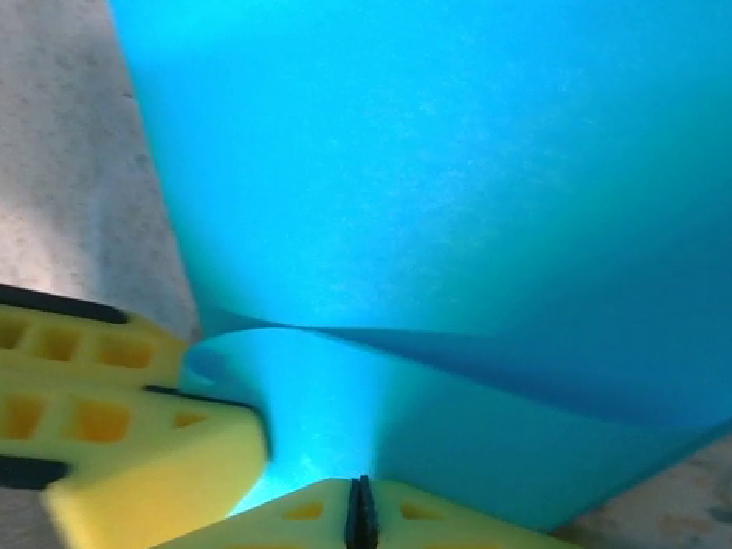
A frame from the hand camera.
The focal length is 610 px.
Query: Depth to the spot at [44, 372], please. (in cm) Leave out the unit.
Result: 10.5
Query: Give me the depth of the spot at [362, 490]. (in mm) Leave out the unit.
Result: 82
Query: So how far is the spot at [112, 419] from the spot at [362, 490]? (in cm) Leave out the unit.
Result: 4.8
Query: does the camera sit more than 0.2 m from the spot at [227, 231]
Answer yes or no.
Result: no
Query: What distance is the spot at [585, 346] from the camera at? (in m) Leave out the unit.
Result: 0.068
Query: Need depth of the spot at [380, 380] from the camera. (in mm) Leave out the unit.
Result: 90
